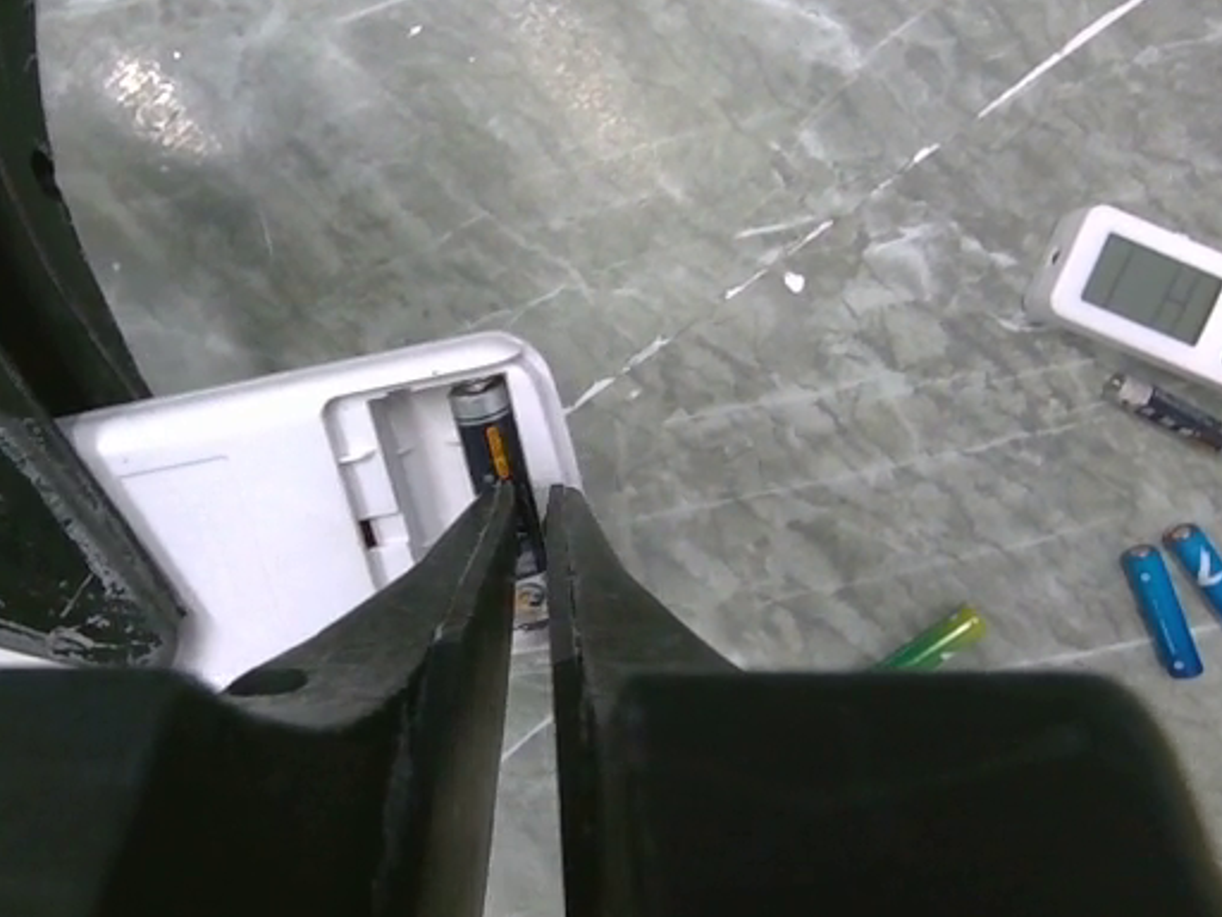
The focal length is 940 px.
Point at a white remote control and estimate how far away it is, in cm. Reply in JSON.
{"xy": [1127, 280], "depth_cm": 27.5}
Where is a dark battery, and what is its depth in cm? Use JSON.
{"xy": [480, 399], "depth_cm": 14.3}
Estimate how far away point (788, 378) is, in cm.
29.9
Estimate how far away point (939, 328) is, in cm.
29.6
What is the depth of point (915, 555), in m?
0.303
